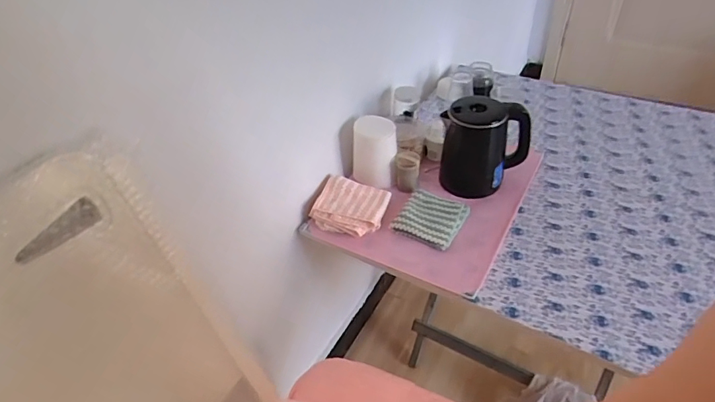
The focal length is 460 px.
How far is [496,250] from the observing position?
2.734 feet

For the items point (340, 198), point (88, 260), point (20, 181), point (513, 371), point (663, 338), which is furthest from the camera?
point (513, 371)

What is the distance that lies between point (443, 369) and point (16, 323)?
1.062m

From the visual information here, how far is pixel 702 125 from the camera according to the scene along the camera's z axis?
108.3 centimetres

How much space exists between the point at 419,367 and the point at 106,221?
40.96 inches

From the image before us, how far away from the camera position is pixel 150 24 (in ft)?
3.691

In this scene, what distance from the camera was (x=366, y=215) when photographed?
0.867 metres

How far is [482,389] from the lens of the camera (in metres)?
1.237

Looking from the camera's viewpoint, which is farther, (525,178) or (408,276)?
(525,178)

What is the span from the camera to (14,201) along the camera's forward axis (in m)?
0.412

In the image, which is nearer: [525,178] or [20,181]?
[20,181]

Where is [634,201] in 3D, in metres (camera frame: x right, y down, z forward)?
(0.553, 0.002, 0.912)

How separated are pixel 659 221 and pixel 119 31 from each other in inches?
50.95

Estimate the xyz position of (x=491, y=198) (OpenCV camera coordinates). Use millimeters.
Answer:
(280, -6, 949)

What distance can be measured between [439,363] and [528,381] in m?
0.241

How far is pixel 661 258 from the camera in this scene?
79.7 centimetres

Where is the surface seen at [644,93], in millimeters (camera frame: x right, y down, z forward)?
(1527, -571, 2424)

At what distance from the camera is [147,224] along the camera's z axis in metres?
0.511

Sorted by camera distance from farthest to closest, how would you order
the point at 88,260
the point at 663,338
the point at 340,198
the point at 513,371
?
the point at 513,371, the point at 340,198, the point at 663,338, the point at 88,260

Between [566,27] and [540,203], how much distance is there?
1.628 meters

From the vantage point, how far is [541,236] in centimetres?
85.8

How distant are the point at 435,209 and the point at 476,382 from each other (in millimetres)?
609
